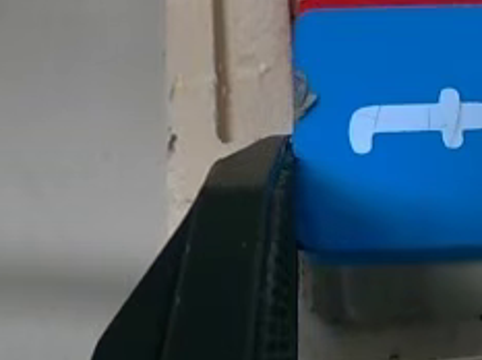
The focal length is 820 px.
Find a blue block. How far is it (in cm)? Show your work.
Location: (420, 137)
Edges: (420, 6), (428, 260)
Size in the image = sqrt((428 - 420)^2 + (260 - 6)^2) = 254 px
True size: about 3.1 cm
Distance = focal length * true size / size in the image = 820 * 3.1 / 254 = 10.0 cm
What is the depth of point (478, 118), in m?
0.096
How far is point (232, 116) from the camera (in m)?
0.110
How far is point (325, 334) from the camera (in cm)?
9.9
